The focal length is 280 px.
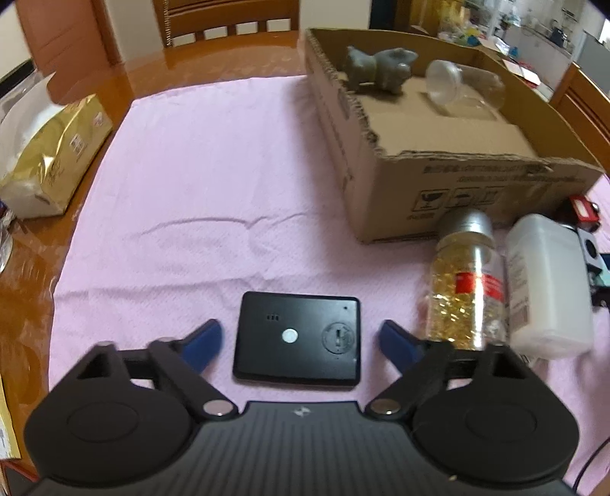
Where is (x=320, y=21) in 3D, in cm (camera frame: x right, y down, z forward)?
(12.0, -157.2, 141.5)

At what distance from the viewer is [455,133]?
22.6cm

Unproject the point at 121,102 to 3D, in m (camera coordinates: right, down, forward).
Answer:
(-0.251, -0.214, 0.293)

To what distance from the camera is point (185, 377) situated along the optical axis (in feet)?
0.235

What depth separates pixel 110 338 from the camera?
14.5cm

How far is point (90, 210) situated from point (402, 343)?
0.838 ft

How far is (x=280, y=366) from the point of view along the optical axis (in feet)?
0.437

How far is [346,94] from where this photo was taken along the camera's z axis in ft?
0.464

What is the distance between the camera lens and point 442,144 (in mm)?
212

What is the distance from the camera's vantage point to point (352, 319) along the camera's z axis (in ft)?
0.476

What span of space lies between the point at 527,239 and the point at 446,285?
7.1cm

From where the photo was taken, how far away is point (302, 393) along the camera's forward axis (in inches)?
5.34

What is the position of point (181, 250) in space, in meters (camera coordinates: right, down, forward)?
(-0.080, -0.004, 0.177)

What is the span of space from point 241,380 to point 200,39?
2.617 feet

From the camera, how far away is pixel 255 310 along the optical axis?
0.146m

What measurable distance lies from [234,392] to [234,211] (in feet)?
0.389

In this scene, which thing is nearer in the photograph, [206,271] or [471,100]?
[206,271]

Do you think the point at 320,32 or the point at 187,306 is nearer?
the point at 187,306

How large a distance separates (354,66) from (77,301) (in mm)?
309

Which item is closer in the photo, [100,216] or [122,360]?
[122,360]

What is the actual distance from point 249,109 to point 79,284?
22.4 cm

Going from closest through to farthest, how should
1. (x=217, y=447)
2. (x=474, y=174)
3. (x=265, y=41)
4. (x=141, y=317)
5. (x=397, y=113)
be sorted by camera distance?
(x=217, y=447)
(x=474, y=174)
(x=141, y=317)
(x=397, y=113)
(x=265, y=41)

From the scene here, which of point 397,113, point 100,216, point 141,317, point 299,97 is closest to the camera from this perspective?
point 141,317
